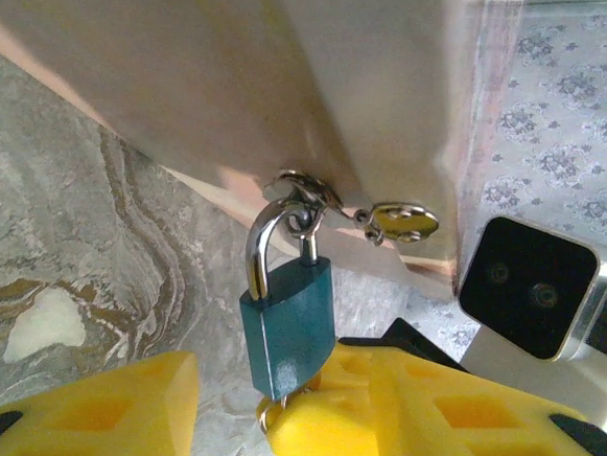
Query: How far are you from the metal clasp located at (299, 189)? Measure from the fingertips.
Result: Approximately 4.2 cm.
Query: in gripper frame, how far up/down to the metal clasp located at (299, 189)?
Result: 3.7 cm up.
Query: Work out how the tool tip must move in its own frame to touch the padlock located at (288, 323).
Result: 0.1 cm to the right / 0.8 cm up / 0.7 cm forward.
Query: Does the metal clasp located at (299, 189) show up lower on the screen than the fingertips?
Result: No.
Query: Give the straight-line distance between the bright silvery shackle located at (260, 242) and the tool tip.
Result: Approximately 3.1 cm.
